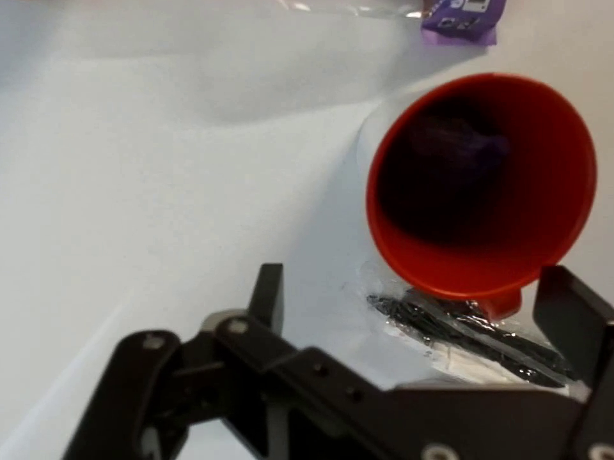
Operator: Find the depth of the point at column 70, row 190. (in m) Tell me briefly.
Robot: It's roughly 0.279 m from the lens.
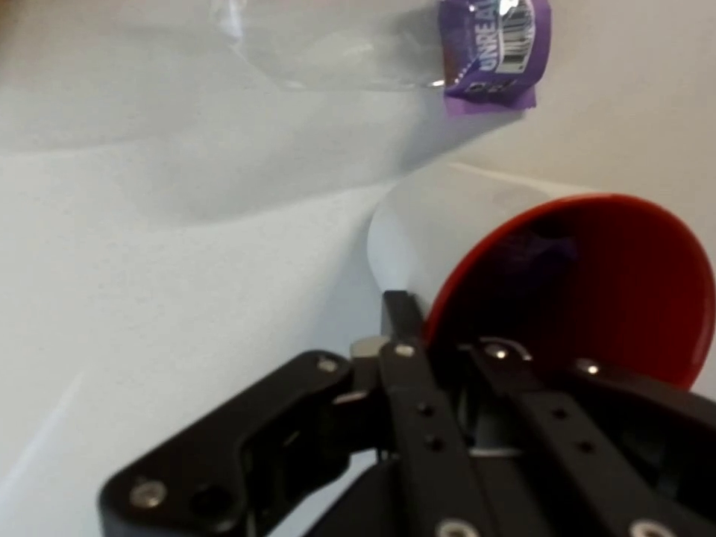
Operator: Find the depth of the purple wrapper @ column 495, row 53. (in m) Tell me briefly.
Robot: It's roughly 0.219 m from the lens.
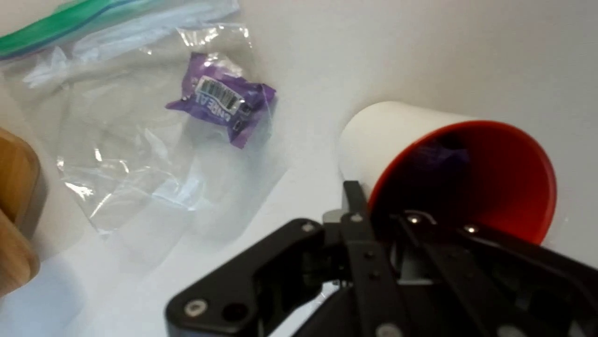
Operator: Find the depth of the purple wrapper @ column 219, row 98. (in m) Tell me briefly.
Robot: It's roughly 0.232 m from the lens.
